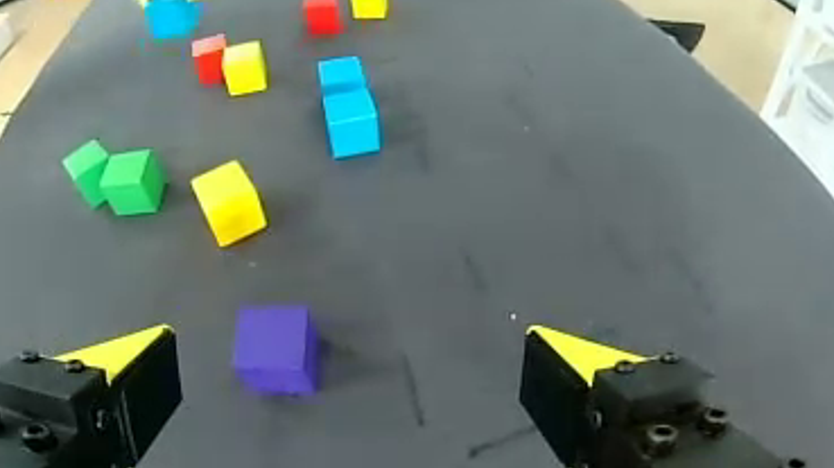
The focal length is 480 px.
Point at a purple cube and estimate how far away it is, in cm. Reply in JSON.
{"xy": [274, 351], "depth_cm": 17.8}
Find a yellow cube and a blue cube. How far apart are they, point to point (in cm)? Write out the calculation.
Yellow cube: pixel (224, 193), depth: about 24.8 cm
Blue cube: pixel (355, 136), depth: about 29.8 cm
Gap across the image: about 7.7 cm
Depth gap = 29.8 - 24.8 = 5.0 cm
Total distance = sqrt(gap across the image^2 + depth gap^2) = sqrt(7.7^2 + 5.0^2) = 9.2 cm
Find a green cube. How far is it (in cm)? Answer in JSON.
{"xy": [134, 182], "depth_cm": 26.4}
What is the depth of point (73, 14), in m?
2.805
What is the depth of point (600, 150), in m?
0.292
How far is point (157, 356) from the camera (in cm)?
9.1
